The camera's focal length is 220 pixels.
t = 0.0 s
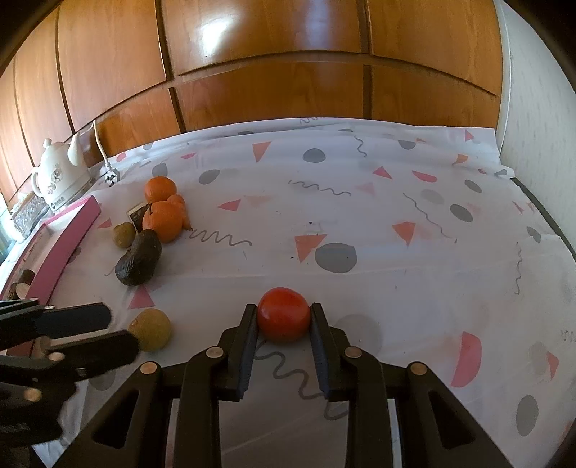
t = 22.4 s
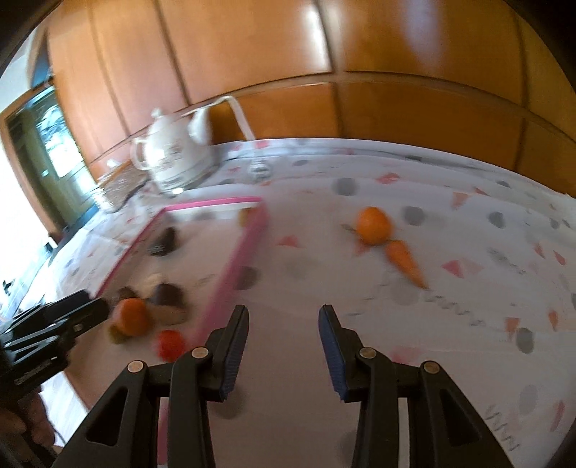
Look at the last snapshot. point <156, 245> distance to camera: 9.9 inches
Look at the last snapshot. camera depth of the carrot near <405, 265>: 7.3 inches
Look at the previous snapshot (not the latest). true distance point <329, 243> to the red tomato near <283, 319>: 3.1 inches
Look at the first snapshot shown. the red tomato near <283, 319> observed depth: 4.1 inches
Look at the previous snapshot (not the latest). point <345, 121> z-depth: 13.8 inches
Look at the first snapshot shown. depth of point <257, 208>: 8.1 inches
